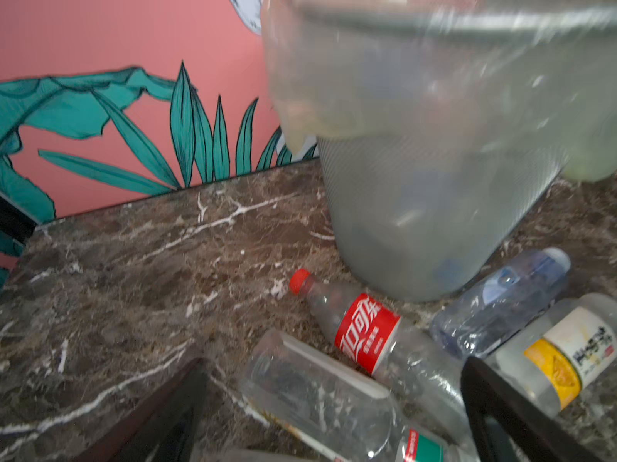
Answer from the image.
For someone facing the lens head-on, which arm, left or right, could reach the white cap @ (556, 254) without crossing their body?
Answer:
left
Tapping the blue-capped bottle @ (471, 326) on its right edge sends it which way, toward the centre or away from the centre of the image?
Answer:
toward the centre
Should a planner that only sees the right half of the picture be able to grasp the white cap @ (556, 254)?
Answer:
yes
